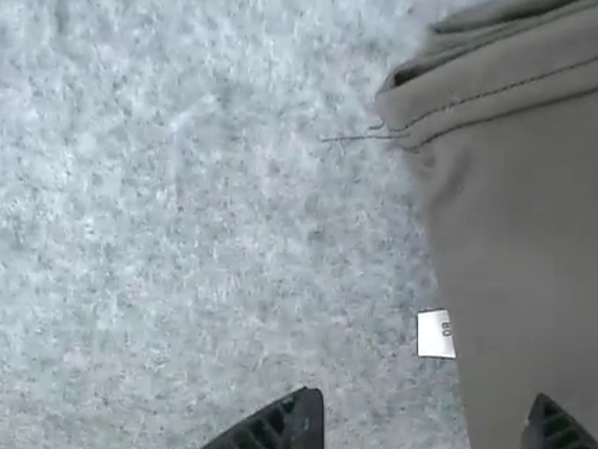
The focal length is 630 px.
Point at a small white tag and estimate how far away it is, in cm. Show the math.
Pixel: (435, 333)
Edge pixels: (436, 310), (436, 357)
Size in the image = 357 - 310 = 47 px
True size: about 1.5 cm
Depth = focal length * true size / size in the image = 630 * 1.5 / 47 = 20.1 cm
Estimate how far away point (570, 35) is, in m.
0.15
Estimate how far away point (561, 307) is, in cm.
17.7
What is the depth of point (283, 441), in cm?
11.5
